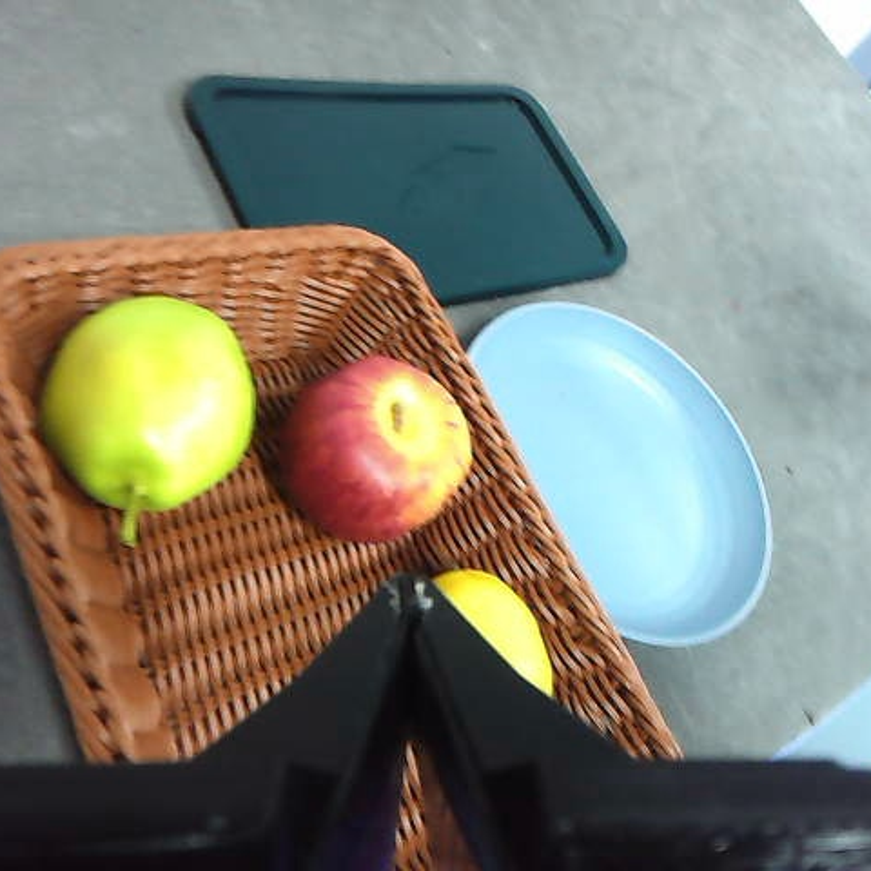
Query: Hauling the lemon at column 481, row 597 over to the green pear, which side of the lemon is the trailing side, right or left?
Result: Right
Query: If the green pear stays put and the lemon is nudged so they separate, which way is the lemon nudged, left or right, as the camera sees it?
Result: Right
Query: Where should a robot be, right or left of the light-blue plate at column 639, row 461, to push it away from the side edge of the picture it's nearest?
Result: Right
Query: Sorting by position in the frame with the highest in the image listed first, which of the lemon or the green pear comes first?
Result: The green pear
